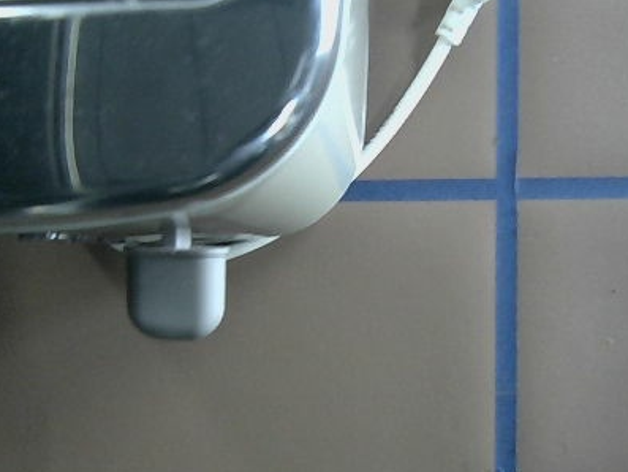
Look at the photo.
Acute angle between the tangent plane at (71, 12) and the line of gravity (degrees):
82°
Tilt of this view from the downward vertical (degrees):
6°
